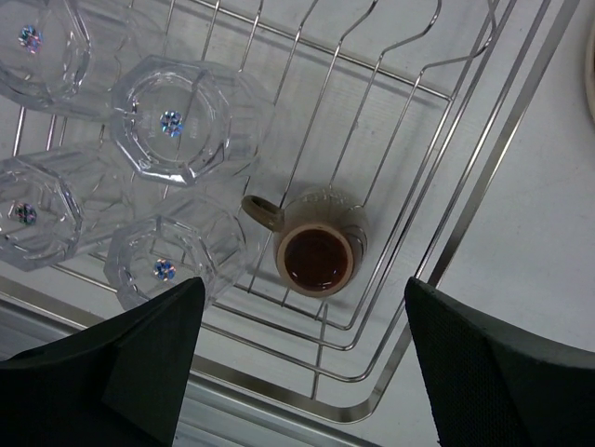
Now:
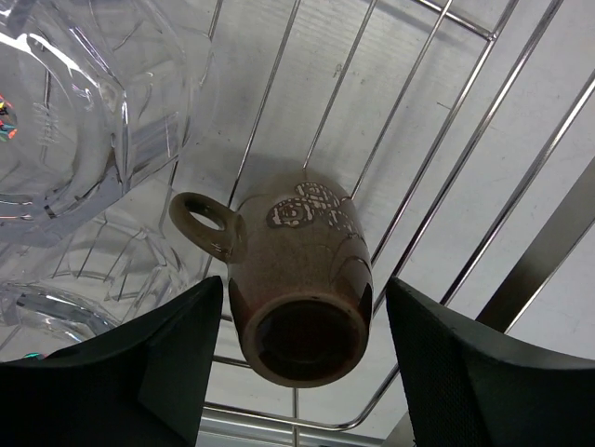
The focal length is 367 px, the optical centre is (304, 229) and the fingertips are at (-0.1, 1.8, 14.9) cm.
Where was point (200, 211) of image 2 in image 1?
[260, 205]
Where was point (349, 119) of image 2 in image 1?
[362, 156]
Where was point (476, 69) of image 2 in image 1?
[442, 119]
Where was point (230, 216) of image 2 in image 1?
[278, 210]
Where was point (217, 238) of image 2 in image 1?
[270, 218]
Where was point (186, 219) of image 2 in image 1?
[252, 207]
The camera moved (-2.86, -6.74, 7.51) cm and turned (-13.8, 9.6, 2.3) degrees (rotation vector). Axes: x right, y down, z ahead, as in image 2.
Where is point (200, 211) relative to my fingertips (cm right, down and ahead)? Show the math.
Match in image 1: (260, 205)
Lens distortion: small
With the camera's turn undone = (260, 205) rotated by (13.8, -9.6, -2.3) degrees = (189, 113)
Disparity in y = 113 - 211 = -98 px
Pixels from centre = 113 - 229 = -116 px
Depth = (focal length * move down - pixels from centre * move ahead) / disparity = (367 * (-6.74) - (-116) * 7.51) / (-98) = (-2473.58 - (-871.16)) / (-98) = -1602.42 / (-98) = 16.4 cm
Right of the camera = (x - centre x) * depth / focal length = (200 - 304) * 16.4 / 367 = -4.6 cm
Down from the camera = (y - centre y) * depth / focal length = (211 - 229) * 16.4 / 367 = -0.8 cm
Offset = (right, down, depth) - fingertips = (-4.6, -0.8, 16.4) - (-0.1, 1.8, 14.9) = (-4.5, -2.6, 1.5) cm
Between the fingers? no
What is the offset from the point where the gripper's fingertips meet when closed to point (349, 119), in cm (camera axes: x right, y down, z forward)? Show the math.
Match in image 1: (362, 156)
Lens distortion: small
With the camera's turn undone = (362, 156) rotated by (13.8, -9.6, -2.3) degrees = (297, 58)
Disparity in y = 58 - 119 = -61 px
Pixels from centre = 58 - 229 = -171 px
Depth = (focal length * move down - pixels from centre * move ahead) / disparity = (367 * (-6.74) - (-171) * 7.51) / (-61) = (-2473.58 - (-1284.21)) / (-61) = -1189.37 / (-61) = 19.5 cm
Right of the camera = (x - centre x) * depth / focal length = (349 - 304) * 19.5 / 367 = 2.4 cm
Down from the camera = (y - centre y) * depth / focal length = (119 - 229) * 19.5 / 367 = -5.8 cm
Offset = (right, down, depth) - fingertips = (2.4, -5.8, 19.5) - (-0.1, 1.8, 14.9) = (2.5, -7.6, 4.6) cm
Between the fingers? no
